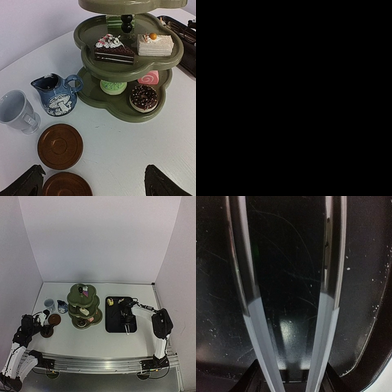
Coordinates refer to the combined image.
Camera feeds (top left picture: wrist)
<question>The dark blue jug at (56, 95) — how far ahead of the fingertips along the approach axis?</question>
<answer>225 mm.</answer>
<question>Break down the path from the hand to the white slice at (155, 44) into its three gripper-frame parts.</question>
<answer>Right: 104 mm / up: 78 mm / forward: 183 mm.</answer>
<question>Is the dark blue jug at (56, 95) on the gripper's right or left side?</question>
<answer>Left.</answer>
